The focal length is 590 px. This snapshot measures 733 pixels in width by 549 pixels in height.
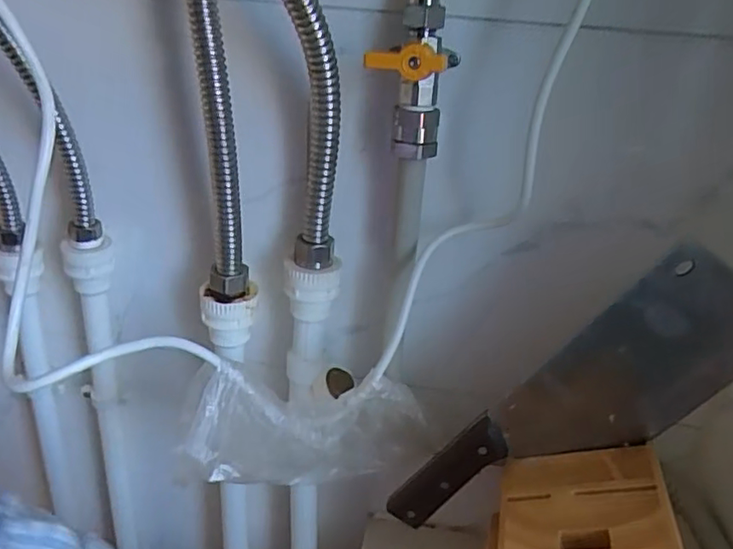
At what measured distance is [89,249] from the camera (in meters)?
0.466

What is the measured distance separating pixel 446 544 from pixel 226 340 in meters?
0.305

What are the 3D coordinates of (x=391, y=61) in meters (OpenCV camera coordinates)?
(0.015, -0.129, 0.353)

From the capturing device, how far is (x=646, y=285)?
0.332m

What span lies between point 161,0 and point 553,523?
42.5 centimetres

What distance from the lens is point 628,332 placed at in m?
0.348

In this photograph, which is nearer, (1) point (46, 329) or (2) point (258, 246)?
(2) point (258, 246)

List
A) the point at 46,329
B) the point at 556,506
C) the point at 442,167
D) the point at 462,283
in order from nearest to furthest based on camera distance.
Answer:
the point at 556,506 < the point at 442,167 < the point at 462,283 < the point at 46,329

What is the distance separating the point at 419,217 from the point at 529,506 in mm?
203

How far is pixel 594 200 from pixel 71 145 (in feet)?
1.257

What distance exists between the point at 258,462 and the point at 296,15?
0.987ft

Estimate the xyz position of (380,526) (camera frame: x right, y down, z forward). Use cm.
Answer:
(1.4, 25.4, 60.0)

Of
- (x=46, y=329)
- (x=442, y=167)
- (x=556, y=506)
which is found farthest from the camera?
(x=46, y=329)

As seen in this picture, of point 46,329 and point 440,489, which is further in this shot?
point 46,329

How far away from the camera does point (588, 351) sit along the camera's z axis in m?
0.361

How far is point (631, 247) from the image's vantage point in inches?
16.71

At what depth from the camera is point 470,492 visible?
564 mm

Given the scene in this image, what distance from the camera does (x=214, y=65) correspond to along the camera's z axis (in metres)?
0.373

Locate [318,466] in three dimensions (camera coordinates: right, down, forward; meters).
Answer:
(-0.037, 0.150, 0.465)

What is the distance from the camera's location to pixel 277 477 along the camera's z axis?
0.456 meters

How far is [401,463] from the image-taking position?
1.550 feet

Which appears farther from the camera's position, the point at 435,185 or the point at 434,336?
the point at 434,336

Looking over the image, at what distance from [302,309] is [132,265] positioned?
170 mm
